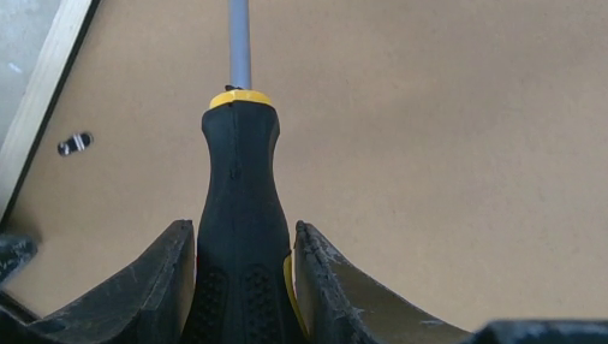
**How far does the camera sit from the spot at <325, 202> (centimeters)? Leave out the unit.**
24.8

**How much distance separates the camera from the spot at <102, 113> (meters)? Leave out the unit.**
0.254

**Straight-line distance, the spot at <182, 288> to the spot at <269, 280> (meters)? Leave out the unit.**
0.019

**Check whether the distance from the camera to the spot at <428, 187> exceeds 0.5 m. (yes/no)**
No

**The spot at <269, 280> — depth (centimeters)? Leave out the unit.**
11.2

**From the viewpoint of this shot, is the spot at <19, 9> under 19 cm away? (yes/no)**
No

